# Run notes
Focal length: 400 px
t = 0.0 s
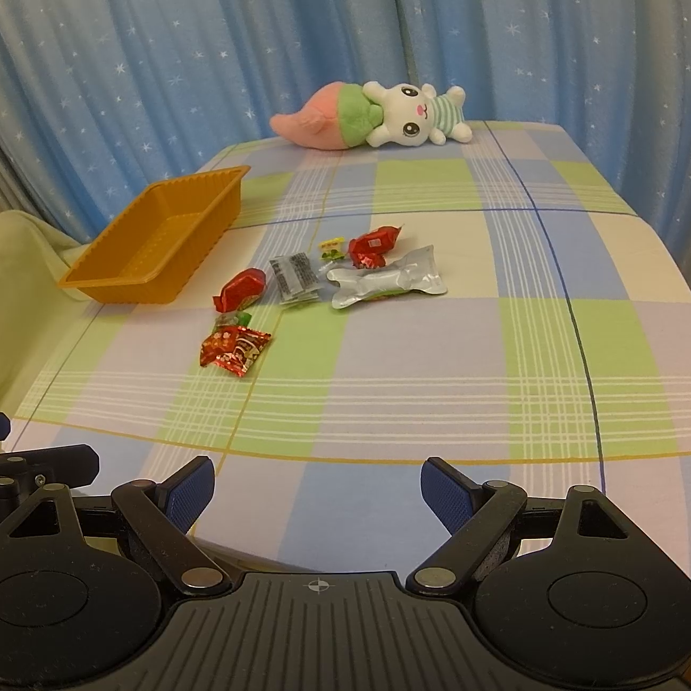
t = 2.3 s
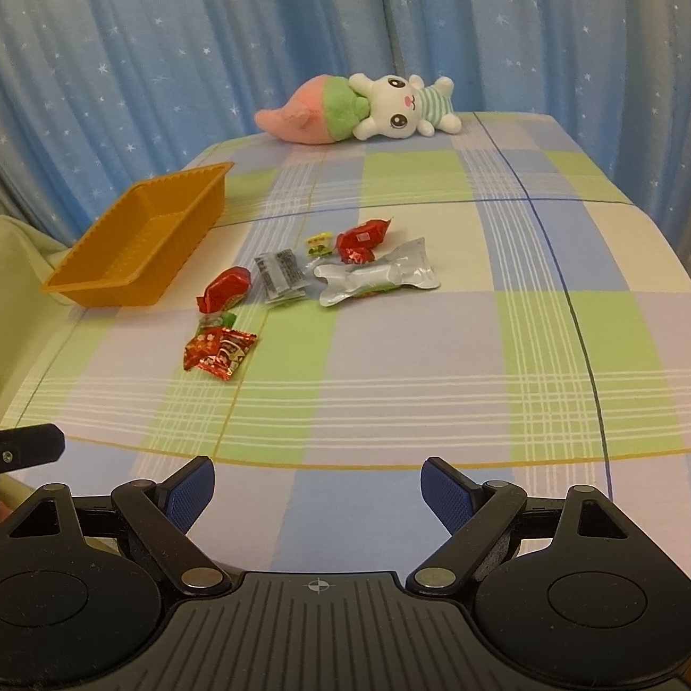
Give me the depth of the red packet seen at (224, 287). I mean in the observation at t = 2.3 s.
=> About 15.5 in.
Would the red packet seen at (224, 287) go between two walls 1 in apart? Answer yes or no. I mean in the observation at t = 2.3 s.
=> No.
